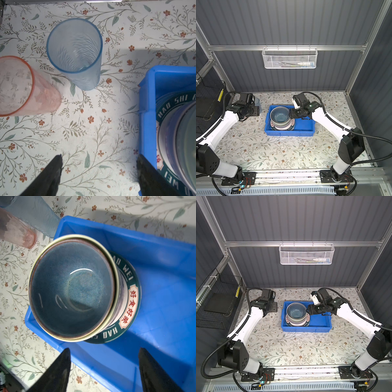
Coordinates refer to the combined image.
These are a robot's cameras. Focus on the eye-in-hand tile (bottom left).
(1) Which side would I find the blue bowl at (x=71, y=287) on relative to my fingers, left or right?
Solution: left
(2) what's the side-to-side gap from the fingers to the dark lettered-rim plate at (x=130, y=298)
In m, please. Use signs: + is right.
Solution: +0.056
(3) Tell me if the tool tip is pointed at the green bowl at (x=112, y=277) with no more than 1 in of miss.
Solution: No
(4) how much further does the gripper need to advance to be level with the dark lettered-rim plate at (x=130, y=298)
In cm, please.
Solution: 13.8
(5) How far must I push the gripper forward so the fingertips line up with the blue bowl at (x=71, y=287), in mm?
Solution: 144
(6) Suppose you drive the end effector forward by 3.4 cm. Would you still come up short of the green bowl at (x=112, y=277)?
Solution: Yes
